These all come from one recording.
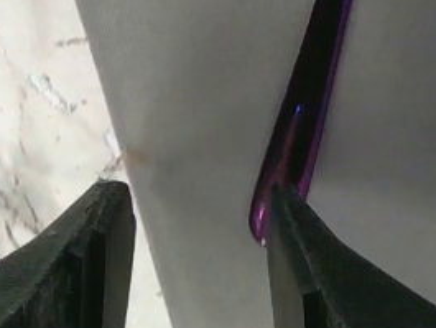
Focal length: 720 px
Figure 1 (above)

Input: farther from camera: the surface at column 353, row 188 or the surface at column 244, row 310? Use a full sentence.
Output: Checking the surface at column 353, row 188 against the surface at column 244, row 310, the farther from the camera turns out to be the surface at column 244, row 310.
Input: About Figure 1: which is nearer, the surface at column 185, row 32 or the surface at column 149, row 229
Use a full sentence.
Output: Comparing how far the surface at column 185, row 32 and the surface at column 149, row 229 are from the camera, the nearer is the surface at column 185, row 32.
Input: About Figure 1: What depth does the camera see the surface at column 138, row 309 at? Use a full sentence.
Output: The surface at column 138, row 309 lies at roughly 232 millimetres from the camera.
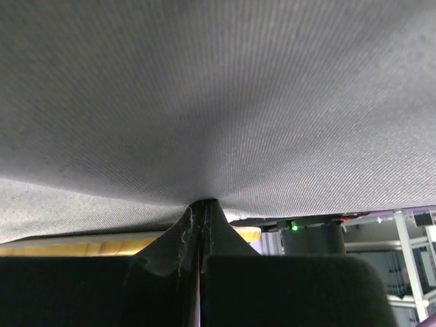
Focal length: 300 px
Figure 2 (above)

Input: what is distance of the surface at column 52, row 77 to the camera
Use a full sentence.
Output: In this image, the depth of the surface at column 52, row 77 is roughly 65 millimetres.
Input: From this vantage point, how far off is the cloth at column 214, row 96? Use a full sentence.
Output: The distance between the lens and the cloth at column 214, row 96 is 73 millimetres.
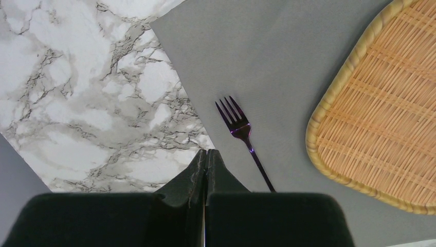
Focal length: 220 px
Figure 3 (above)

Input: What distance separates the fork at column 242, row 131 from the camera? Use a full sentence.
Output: From the lens, the fork at column 242, row 131 is about 257 millimetres away.
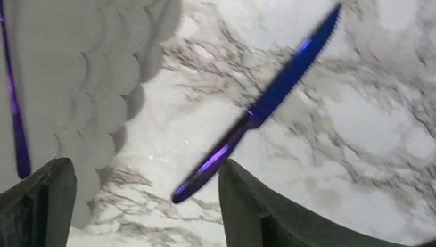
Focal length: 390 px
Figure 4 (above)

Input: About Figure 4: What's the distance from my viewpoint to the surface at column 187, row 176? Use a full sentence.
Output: The camera is separated from the surface at column 187, row 176 by 350 millimetres.
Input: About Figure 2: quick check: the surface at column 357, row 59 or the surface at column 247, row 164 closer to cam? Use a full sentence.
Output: Of the surface at column 357, row 59 and the surface at column 247, row 164, the one in front from the camera's view is the surface at column 357, row 59.
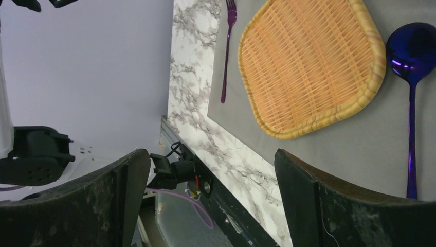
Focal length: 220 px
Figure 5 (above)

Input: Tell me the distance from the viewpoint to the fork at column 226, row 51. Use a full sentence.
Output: The distance between the lens and the fork at column 226, row 51 is 452 millimetres.
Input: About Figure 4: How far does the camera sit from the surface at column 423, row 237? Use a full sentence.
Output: The depth of the surface at column 423, row 237 is 407 millimetres.
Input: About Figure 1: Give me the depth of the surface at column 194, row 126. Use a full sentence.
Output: The distance between the lens and the surface at column 194, row 126 is 163 millimetres.
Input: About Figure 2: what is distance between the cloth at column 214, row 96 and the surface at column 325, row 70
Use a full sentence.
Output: The distance from the cloth at column 214, row 96 to the surface at column 325, row 70 is 26 millimetres.
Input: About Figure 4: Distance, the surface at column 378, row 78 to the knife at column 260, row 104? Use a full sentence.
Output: The segment joining the surface at column 378, row 78 and the knife at column 260, row 104 has a length of 100 millimetres.
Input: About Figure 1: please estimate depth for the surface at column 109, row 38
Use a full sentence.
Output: The surface at column 109, row 38 is at a depth of 160 millimetres.
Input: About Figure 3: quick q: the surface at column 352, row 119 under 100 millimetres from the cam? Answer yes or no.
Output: no
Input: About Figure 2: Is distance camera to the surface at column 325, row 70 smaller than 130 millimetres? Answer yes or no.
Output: yes
